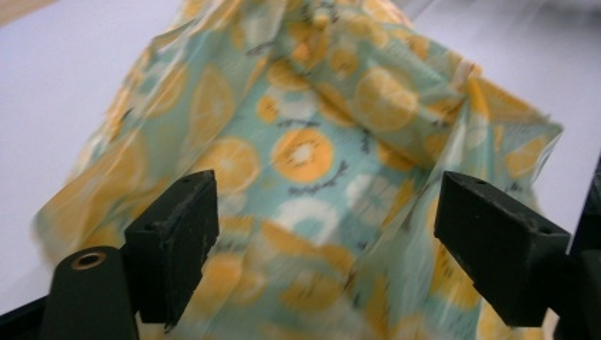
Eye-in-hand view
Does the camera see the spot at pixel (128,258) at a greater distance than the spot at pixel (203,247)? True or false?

False.

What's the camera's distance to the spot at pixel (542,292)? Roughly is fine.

The depth is 7 centimeters.

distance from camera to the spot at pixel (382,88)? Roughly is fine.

The camera is 21 centimeters from the spot at pixel (382,88).

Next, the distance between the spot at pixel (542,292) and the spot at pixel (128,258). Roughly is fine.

It comes to 9 centimeters.

